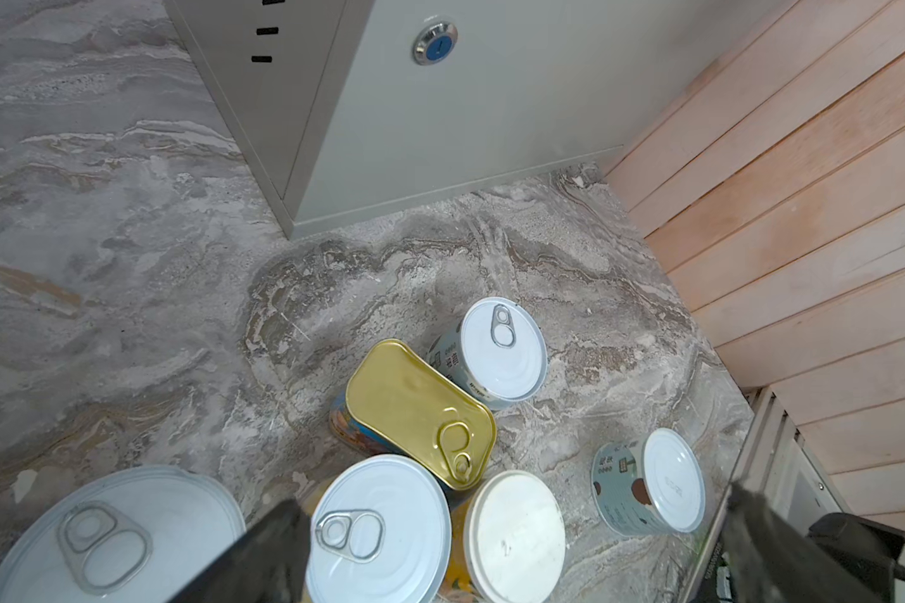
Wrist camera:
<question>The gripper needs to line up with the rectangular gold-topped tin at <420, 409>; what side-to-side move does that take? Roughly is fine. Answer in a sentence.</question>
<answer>The lateral offset of the rectangular gold-topped tin at <420, 409> from the gripper fingertips is 6 centimetres to the left.</answer>
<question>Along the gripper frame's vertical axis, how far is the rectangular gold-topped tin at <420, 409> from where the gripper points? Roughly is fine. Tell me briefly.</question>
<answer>It's 10 centimetres down in the gripper's frame.</answer>
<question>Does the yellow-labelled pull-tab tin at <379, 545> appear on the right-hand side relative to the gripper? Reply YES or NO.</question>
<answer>NO</answer>
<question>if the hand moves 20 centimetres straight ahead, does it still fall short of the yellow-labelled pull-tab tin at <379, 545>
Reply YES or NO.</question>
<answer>NO</answer>
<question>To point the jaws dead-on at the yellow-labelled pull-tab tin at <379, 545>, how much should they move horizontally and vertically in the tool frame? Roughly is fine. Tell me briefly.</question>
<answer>You'd move 7 centimetres to the left and 12 centimetres down.</answer>
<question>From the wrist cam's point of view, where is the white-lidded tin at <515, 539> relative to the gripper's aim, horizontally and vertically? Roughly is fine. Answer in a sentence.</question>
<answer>The end effector points straight at the white-lidded tin at <515, 539> after shifting 0 centimetres to the right and 14 centimetres down.</answer>
